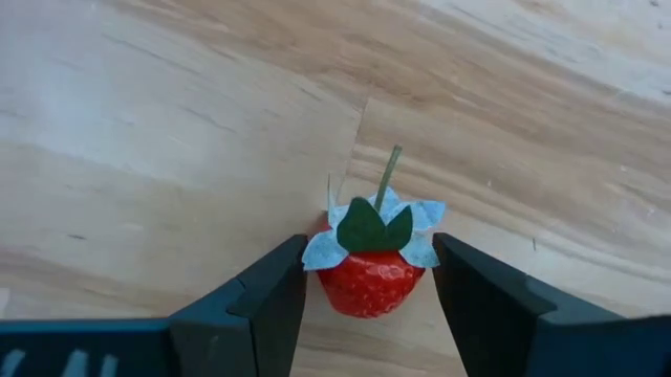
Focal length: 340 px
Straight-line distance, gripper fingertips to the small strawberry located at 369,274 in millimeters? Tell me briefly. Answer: The small strawberry located at 369,274 sits 19mm from the gripper's fingertips.
